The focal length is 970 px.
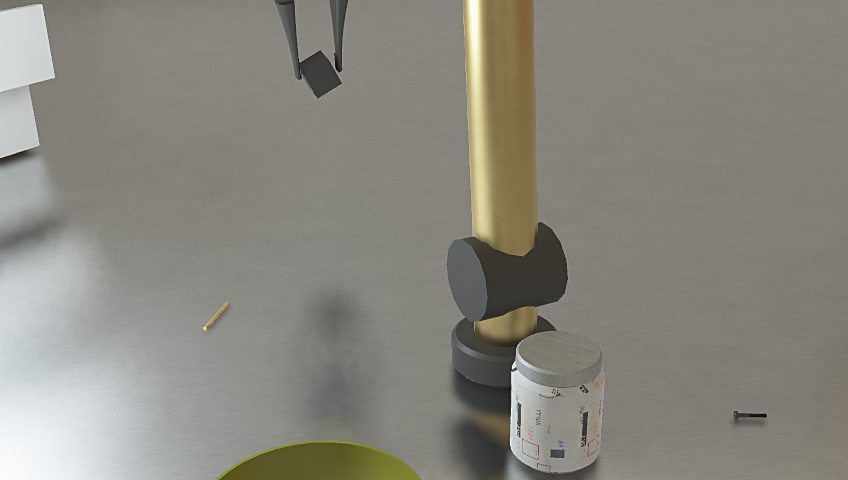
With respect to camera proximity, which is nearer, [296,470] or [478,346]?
[296,470]

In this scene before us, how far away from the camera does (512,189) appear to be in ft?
2.929

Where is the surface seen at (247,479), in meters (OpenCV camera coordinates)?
(-0.140, 0.190, 0.770)

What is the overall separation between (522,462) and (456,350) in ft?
0.523

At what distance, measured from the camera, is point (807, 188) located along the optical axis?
1.427m

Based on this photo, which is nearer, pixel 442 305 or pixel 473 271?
pixel 473 271

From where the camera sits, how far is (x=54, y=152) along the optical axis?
1.644 metres

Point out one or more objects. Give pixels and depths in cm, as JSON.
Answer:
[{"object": "jar", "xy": [557, 401], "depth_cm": 78.8}]

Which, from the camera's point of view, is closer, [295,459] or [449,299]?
[295,459]

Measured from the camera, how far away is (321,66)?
1.313 metres

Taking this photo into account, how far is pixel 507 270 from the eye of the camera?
2.975 ft

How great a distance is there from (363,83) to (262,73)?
0.249m

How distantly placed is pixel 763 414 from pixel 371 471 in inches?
14.59

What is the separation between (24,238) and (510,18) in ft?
2.602

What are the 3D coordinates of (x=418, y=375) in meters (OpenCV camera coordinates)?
(-0.006, 0.136, 0.971)

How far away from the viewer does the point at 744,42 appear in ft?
7.612

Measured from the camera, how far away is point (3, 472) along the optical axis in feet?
2.751

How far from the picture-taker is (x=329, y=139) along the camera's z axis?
1683 millimetres
